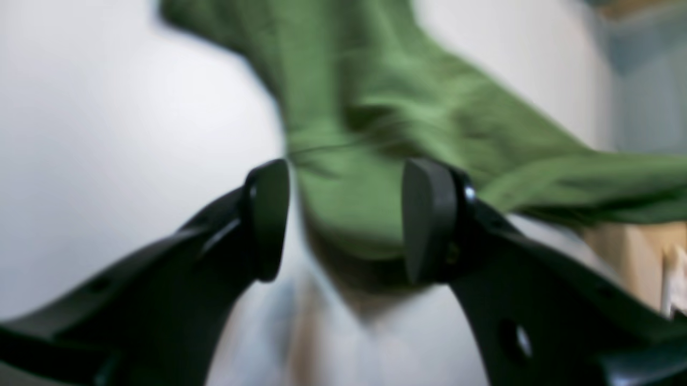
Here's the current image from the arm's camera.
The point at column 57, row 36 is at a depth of 148 mm.
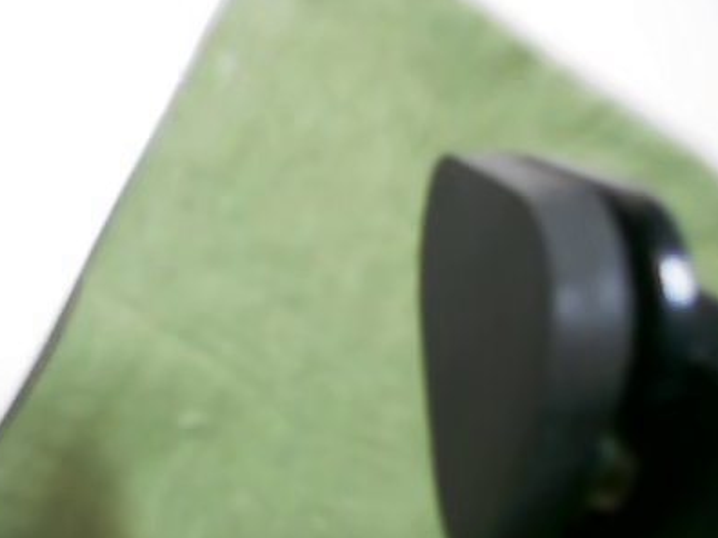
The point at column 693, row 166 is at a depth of 301 mm.
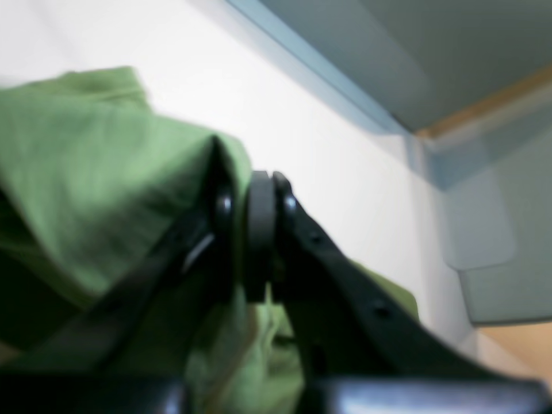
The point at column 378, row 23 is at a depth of 550 mm.
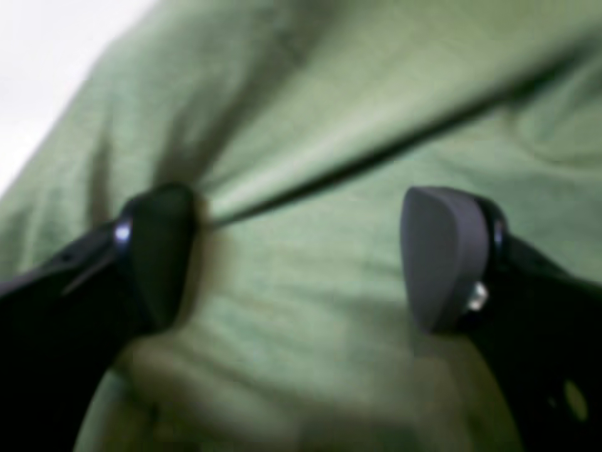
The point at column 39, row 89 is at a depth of 142 mm.
